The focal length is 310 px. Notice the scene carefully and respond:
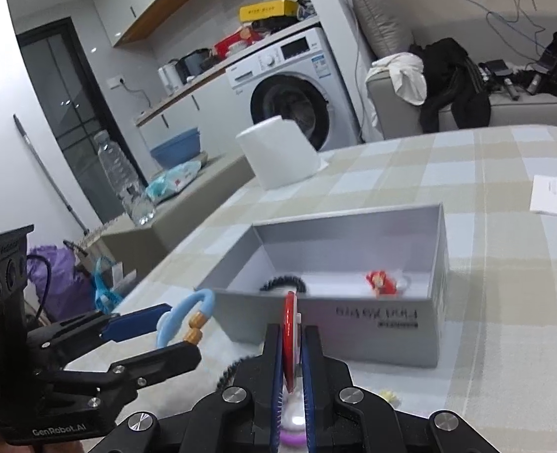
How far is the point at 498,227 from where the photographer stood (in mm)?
241

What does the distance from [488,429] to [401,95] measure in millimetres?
1156

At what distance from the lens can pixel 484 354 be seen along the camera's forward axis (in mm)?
151

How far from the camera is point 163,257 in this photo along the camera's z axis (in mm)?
601

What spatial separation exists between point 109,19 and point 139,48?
0.445 meters

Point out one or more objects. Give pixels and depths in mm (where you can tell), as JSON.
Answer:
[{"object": "black beaded bracelet", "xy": [284, 282]}, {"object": "red round badge", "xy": [290, 337], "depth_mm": 112}, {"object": "white card", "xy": [551, 196], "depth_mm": 236}, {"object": "small red charm", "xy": [381, 283], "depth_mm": 225}, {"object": "box", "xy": [384, 327], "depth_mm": 160}]

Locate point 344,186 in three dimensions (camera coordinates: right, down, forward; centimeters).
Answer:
(10.0, -6.1, 46.1)

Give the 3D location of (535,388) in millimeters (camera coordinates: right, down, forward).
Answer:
(148, 89, 111)

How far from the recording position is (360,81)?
4.275ft

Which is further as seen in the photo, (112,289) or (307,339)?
(112,289)

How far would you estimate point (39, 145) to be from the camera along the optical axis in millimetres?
1208

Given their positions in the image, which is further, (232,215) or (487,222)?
(232,215)

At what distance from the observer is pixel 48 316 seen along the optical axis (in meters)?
1.058

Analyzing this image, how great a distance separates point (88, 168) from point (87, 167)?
0.48 inches

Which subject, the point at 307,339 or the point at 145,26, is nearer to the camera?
the point at 307,339

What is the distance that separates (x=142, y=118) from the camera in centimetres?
224.7

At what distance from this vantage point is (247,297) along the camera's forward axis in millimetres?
208

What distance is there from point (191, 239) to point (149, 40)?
2747 millimetres
